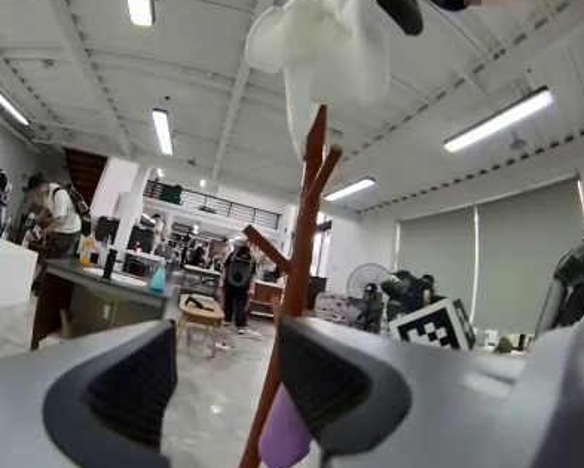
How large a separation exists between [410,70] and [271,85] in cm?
135.1

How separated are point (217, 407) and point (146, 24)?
284.0 centimetres

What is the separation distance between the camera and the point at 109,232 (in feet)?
10.617

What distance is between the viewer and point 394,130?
2.563 meters

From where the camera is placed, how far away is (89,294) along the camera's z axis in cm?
108.2

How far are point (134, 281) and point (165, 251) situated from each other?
9.564ft

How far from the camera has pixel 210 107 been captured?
2.392 metres

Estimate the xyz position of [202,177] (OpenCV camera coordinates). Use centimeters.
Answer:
(-164.6, -106.6, 387.7)

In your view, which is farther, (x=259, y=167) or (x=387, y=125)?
(x=259, y=167)

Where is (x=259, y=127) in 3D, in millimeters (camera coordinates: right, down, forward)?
(-387, -1423, 2765)

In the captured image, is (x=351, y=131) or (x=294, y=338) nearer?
(x=294, y=338)

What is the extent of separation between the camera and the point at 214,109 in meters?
2.421

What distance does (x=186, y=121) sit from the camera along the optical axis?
2655 millimetres

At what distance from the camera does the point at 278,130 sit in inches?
110.65

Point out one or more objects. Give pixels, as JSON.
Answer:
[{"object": "pole", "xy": [272, 401]}]

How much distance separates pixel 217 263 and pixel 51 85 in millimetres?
4121

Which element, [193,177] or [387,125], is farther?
[193,177]

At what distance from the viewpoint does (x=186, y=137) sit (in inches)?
121.17
